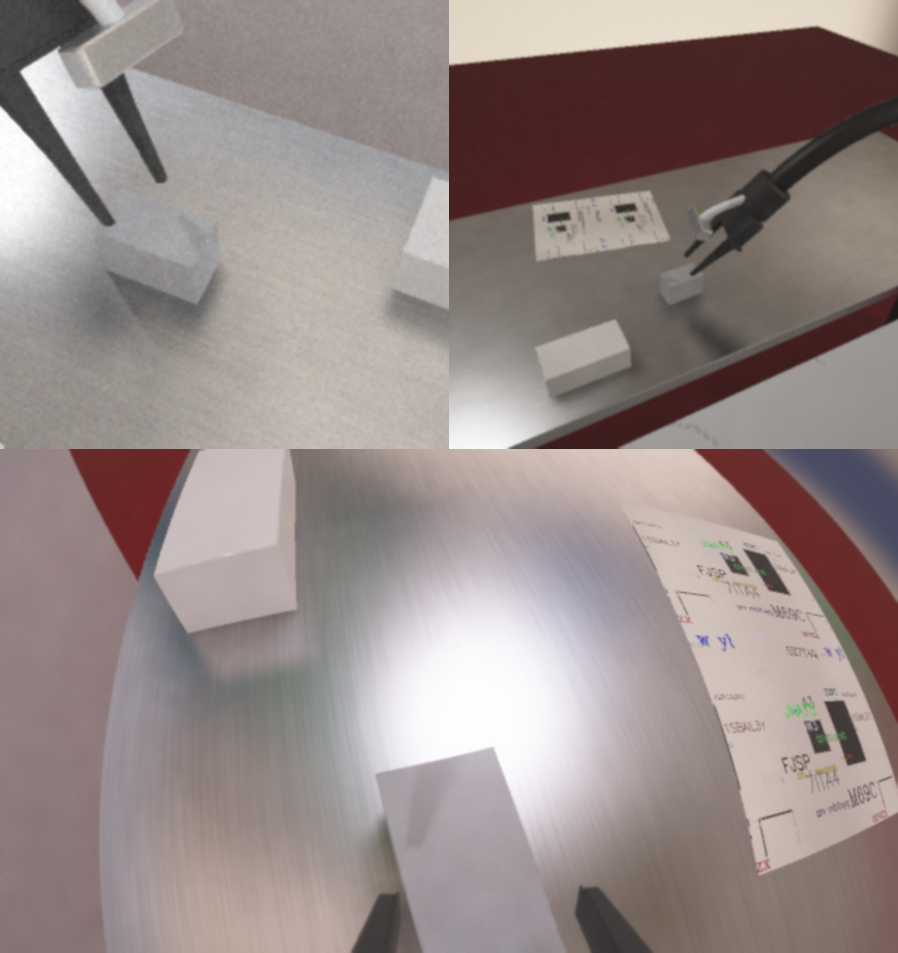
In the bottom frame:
the block near (467, 859) axial distance ahead of gripper: 1.0 inches.
the sheet of paper distance along gripper axis: 5.6 inches.
the sheet of paper above/below tool axis (wrist cam): Up: 1.5 inches.
sideways offset of the block near (467, 859) from fingertips: Left: 0.2 inches.
end effector lateral offset to the sheet of paper: Right: 8.4 inches.
